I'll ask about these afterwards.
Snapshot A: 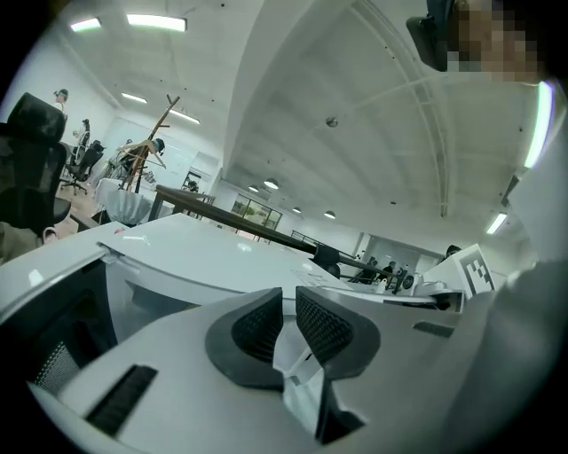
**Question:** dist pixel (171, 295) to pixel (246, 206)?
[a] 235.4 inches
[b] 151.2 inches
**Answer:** a

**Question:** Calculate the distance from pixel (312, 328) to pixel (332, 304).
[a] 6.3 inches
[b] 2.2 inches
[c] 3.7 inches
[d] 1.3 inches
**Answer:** d

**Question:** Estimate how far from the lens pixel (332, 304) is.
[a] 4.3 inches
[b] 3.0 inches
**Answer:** b

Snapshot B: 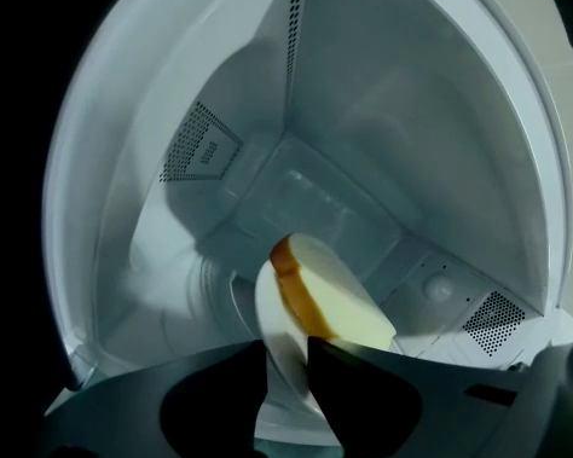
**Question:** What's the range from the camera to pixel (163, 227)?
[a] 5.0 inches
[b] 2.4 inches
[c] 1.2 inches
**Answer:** a

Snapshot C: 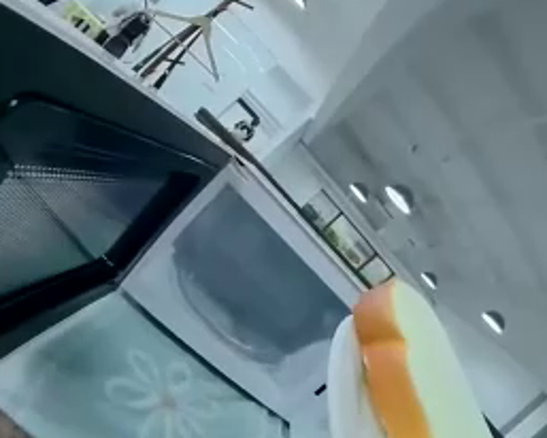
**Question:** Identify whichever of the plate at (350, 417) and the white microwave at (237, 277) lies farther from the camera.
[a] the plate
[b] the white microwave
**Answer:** b

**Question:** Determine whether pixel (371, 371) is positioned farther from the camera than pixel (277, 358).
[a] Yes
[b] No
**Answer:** b

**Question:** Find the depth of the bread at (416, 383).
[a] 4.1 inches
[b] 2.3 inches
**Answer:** a

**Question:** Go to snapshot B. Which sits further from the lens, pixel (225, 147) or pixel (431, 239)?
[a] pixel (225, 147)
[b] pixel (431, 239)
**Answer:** b

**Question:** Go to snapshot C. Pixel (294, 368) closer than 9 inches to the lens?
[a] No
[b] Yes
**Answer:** a

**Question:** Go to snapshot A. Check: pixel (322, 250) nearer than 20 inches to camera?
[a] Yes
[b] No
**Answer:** b

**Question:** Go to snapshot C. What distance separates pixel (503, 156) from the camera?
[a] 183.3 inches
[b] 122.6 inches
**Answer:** b

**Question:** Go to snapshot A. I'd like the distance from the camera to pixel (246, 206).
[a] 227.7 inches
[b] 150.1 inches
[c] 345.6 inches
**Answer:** a

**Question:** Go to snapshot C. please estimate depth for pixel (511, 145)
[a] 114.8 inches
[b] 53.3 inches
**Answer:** a

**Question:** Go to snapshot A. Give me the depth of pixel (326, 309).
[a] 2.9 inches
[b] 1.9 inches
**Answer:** a

